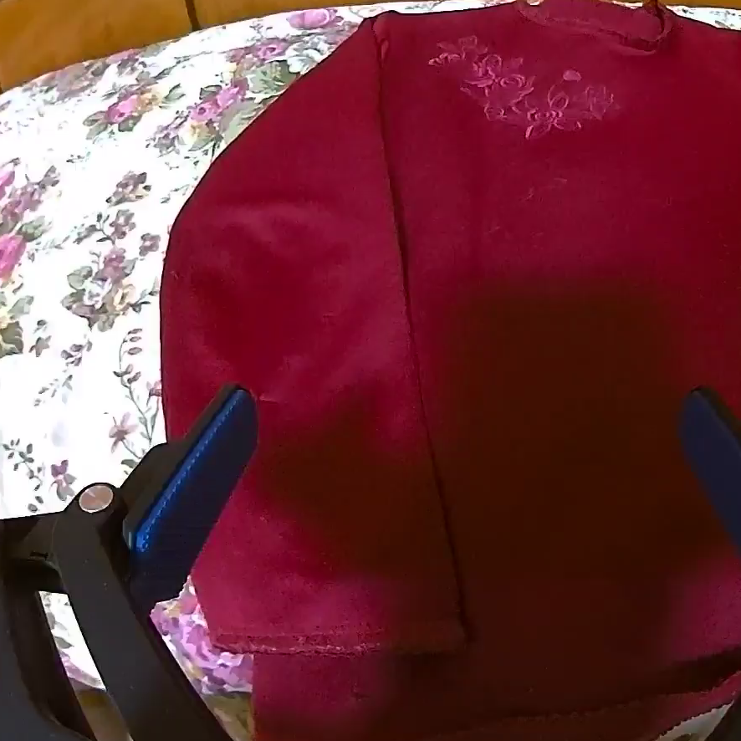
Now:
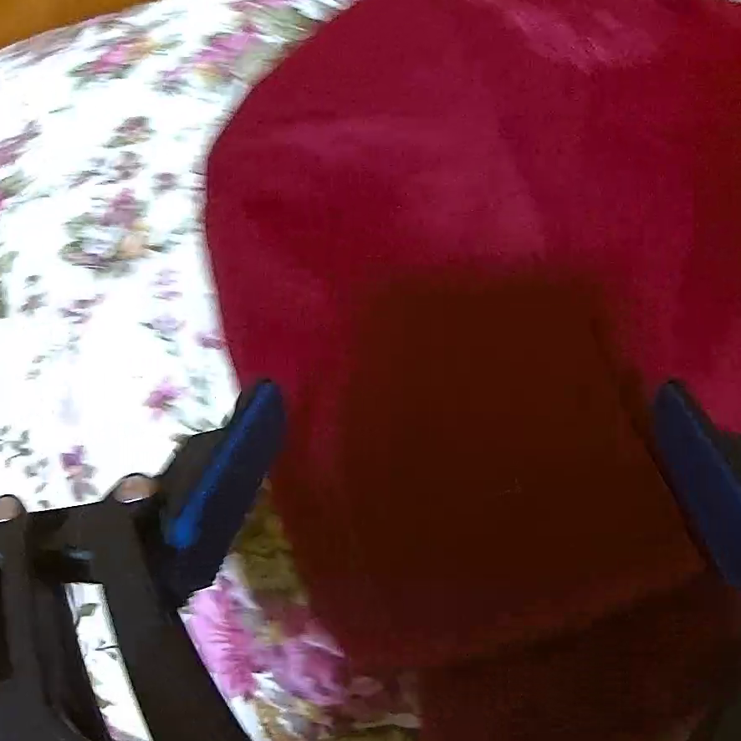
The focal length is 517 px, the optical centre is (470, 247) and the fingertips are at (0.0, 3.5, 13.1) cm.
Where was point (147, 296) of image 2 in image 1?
[121, 349]
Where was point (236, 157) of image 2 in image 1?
[192, 233]
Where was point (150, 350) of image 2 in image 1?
[117, 393]
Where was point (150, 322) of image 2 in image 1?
[120, 372]
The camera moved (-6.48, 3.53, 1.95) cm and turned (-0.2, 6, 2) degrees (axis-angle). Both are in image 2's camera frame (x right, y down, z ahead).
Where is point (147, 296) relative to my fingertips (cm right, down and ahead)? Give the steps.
In image 1: (121, 349)
Lens distortion: too large to triangulate
Estimated depth ≈ 16.3 cm
Right of the camera ≈ -11.9 cm
Down from the camera ≈ 1.8 cm
Offset = (right, down, depth) - fingertips = (-11.9, 1.8, 16.3) - (0.0, 3.5, 13.1) = (-11.9, -1.7, 3.2) cm
Between the fingers? no
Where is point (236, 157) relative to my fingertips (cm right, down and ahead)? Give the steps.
In image 1: (192, 233)
Lens distortion: too large to triangulate
Estimated depth ≈ 20.1 cm
Right of the camera ≈ -9.9 cm
Down from the camera ≈ -3.8 cm
Offset = (right, down, depth) - fingertips = (-9.9, -3.8, 20.1) - (0.0, 3.5, 13.1) = (-9.9, -7.3, 7.0) cm
Between the fingers? no
